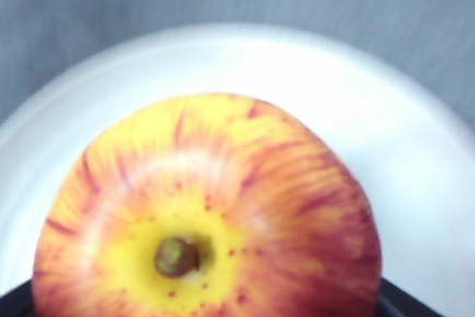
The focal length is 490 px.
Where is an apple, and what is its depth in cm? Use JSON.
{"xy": [208, 262], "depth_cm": 8.9}
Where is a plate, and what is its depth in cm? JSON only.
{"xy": [460, 246], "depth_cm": 17.5}
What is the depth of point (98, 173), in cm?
9.7
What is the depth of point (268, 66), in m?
0.20
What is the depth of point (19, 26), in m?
0.23
